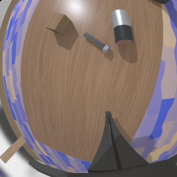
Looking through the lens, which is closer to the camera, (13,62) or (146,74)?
(146,74)

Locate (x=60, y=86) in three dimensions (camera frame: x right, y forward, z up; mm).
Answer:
(-53, 149, 4)

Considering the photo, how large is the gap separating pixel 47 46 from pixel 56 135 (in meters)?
0.215

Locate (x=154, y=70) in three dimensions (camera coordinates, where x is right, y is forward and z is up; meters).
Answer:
(0.103, 0.101, 0.030)

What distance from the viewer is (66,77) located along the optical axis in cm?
14.2

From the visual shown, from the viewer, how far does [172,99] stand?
10.0cm

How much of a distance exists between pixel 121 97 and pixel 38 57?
0.181 meters

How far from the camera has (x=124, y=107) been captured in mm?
128

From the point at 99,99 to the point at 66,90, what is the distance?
0.061m

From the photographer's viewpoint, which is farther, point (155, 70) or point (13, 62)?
point (13, 62)

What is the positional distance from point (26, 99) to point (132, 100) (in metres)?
0.260

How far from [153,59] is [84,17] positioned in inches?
5.37

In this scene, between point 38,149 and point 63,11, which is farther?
point 38,149

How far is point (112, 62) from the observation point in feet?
0.383

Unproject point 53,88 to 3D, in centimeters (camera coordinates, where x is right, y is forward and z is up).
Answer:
(-6.9, 15.4, 0.1)

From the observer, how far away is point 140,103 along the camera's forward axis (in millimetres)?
119

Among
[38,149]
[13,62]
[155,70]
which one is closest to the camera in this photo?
[155,70]

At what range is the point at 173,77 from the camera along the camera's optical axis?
0.301 ft

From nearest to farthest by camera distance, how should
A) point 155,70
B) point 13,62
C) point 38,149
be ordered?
1. point 155,70
2. point 13,62
3. point 38,149

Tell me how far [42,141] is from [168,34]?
450mm

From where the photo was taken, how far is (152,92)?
109 mm

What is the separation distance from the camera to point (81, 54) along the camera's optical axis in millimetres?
125

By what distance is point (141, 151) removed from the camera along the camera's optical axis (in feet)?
0.473
